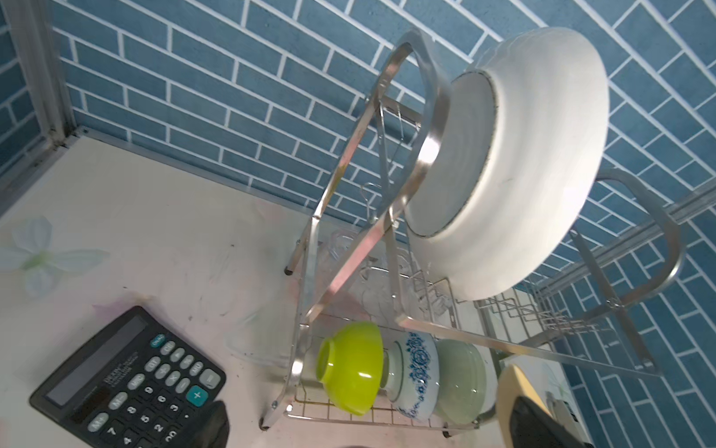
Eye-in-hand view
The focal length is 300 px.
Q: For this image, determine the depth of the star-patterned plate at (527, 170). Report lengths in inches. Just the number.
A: 6.7
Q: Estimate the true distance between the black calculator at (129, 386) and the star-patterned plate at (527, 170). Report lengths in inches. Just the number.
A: 17.3
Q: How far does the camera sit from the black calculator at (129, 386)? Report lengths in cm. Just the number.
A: 33.5
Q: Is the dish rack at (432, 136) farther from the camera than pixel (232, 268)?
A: No.
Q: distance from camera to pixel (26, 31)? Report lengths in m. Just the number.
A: 0.436
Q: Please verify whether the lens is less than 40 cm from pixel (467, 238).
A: Yes.
